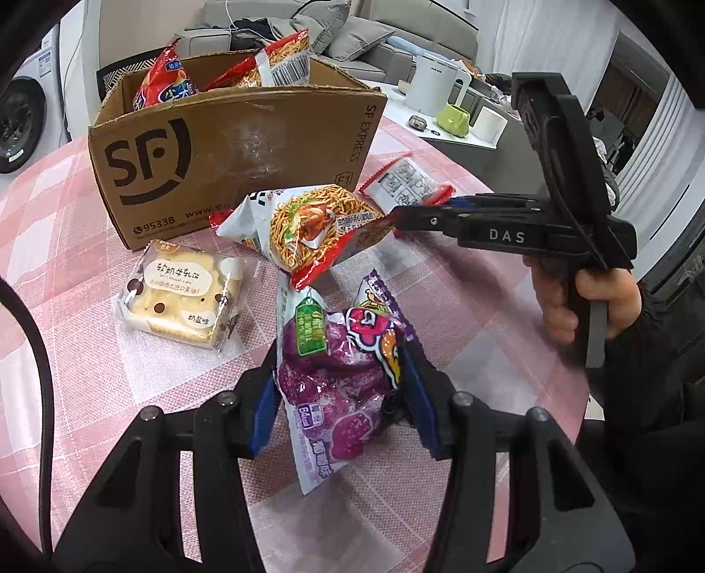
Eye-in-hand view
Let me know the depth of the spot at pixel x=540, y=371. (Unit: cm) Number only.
21.8
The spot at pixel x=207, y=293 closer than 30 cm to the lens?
yes
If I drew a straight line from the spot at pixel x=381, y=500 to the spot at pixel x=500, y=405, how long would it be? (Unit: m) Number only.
0.128
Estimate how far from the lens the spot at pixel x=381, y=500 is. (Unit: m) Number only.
0.131
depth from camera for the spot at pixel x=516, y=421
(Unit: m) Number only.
0.068
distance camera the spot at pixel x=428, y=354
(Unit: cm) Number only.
20.3
